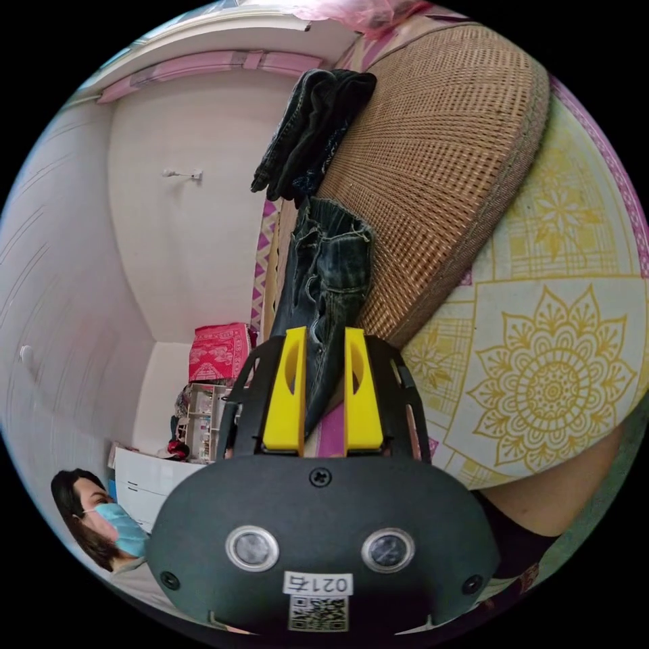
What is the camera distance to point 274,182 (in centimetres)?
45.6

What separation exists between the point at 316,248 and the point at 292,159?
0.288 meters

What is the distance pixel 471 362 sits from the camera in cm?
10.5

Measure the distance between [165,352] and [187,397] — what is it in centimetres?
128.0

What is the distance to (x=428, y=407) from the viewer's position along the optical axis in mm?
134

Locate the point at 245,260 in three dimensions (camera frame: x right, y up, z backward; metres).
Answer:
(-1.132, 0.968, -2.411)

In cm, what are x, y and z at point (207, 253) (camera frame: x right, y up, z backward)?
(-162.8, 104.4, -219.4)

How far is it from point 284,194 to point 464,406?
631 millimetres

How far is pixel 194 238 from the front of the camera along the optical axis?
1.975m

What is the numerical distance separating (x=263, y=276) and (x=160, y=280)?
66.36 inches

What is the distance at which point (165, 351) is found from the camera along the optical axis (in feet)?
10.276

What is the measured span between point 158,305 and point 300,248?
12.029 feet

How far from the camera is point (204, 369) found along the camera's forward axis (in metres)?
2.826

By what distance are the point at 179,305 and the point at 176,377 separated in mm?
1377

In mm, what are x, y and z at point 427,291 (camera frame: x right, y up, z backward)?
(77, 31, -134)

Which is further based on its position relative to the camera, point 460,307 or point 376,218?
point 376,218

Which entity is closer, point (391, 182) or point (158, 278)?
point (391, 182)

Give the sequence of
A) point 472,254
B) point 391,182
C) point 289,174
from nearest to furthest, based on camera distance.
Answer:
1. point 472,254
2. point 391,182
3. point 289,174

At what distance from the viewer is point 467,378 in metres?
0.106

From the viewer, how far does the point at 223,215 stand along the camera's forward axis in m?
1.876

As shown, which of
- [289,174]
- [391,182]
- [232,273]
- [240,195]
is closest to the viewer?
[391,182]

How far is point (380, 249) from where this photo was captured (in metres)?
0.196

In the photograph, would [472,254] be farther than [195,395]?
No
